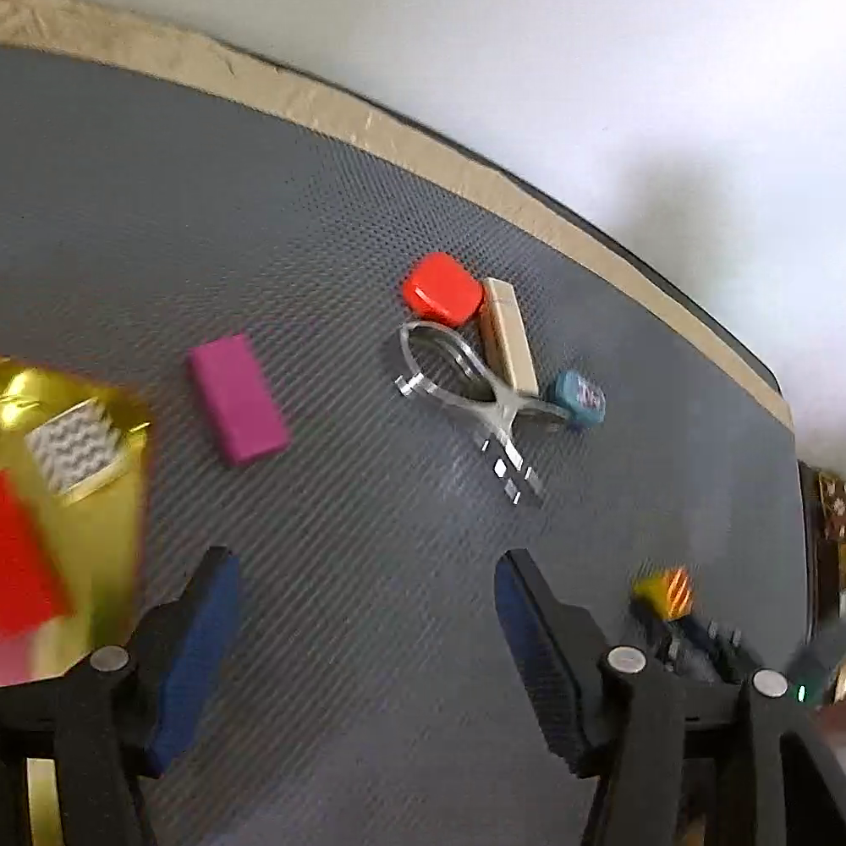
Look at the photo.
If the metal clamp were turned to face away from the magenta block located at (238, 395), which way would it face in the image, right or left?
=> Right.
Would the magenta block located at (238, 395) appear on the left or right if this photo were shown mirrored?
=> Right.
